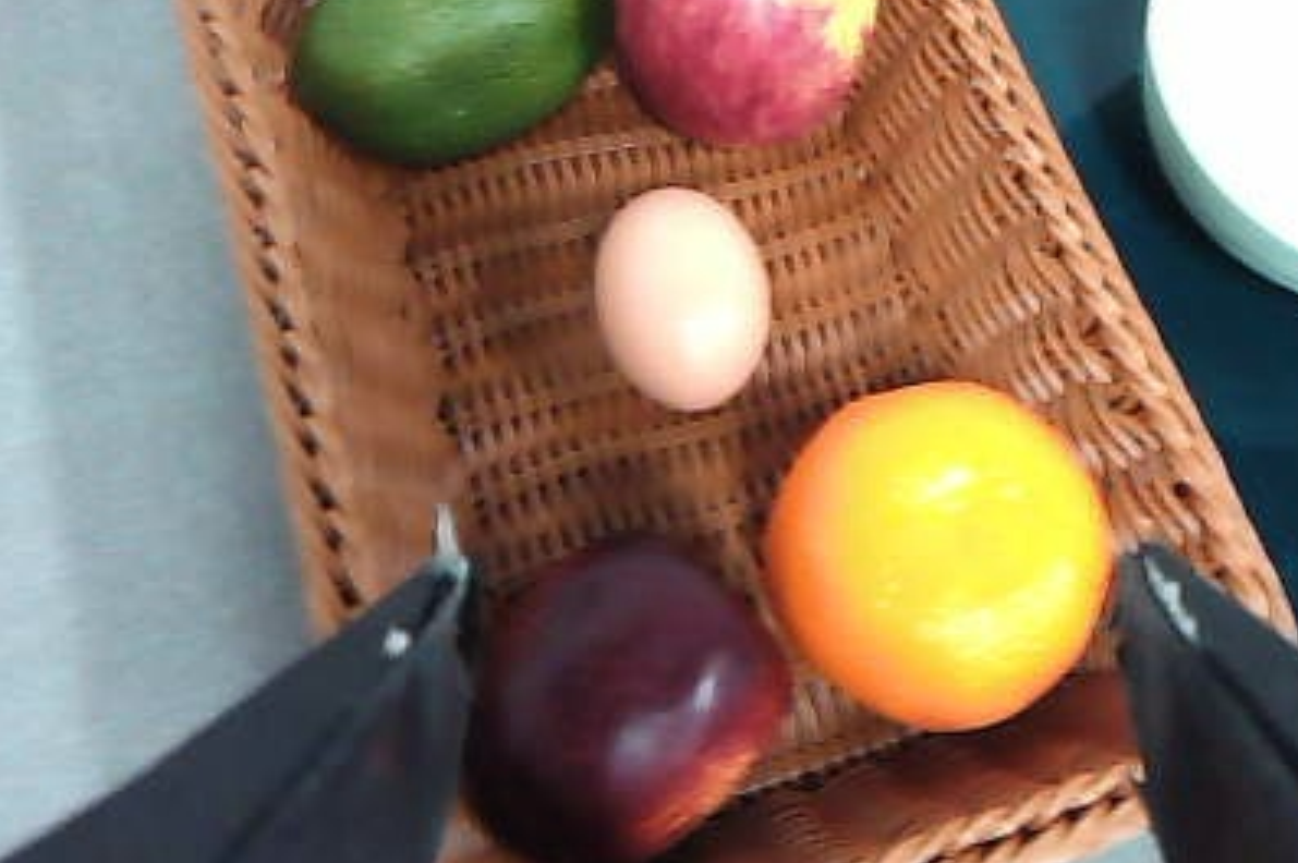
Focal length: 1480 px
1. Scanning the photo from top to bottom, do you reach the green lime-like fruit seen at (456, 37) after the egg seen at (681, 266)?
no
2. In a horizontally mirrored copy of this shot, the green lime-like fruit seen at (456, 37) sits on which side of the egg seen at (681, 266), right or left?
right
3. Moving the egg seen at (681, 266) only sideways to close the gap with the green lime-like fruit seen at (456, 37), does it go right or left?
left
